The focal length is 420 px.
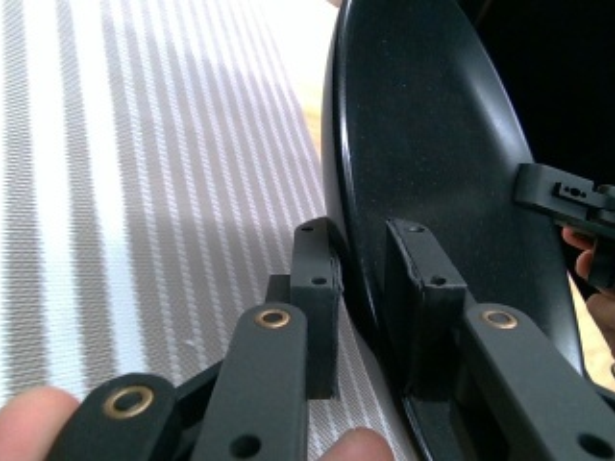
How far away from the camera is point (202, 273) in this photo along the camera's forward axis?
0.675 feet

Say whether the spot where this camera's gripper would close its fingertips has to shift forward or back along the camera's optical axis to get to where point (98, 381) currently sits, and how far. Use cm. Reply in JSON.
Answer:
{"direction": "forward", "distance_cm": 4.3}

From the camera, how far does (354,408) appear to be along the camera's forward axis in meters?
0.23

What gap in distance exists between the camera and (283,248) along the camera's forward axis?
24.9cm

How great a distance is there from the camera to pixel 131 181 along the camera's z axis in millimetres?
204

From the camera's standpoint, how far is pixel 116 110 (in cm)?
21.8

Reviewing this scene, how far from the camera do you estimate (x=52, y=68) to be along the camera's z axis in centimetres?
20.5

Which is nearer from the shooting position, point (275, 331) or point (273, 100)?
point (275, 331)

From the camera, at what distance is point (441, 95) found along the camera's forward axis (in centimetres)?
21.1

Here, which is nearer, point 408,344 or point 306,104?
point 408,344

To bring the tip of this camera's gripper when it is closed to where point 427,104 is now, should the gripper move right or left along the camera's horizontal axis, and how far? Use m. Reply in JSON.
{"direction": "right", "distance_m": 0.045}

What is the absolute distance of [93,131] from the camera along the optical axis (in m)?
0.20

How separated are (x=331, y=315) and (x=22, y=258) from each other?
0.14m

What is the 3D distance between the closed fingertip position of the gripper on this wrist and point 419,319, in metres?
0.04

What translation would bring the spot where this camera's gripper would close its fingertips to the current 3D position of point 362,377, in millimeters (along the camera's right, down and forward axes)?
(18, 78, 129)

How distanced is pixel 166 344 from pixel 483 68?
22.6cm

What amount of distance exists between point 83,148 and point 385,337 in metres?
0.17

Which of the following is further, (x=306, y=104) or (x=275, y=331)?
(x=306, y=104)

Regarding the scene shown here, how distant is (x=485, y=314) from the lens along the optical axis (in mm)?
71

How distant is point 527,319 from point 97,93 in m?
0.22

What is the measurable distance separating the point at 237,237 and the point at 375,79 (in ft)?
0.36

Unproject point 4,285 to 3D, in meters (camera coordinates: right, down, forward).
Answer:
(-0.107, 0.020, 0.151)

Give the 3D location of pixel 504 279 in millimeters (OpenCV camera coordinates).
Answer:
(99, 25, 205)

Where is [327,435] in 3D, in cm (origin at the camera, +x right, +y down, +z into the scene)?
(1.0, 10.3, 20.8)

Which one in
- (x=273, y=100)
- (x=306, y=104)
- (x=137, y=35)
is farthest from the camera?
(x=306, y=104)

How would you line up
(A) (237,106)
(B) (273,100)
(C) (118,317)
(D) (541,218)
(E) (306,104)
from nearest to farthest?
(C) (118,317) → (D) (541,218) → (A) (237,106) → (B) (273,100) → (E) (306,104)

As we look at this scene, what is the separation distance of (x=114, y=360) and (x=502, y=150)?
22.5cm
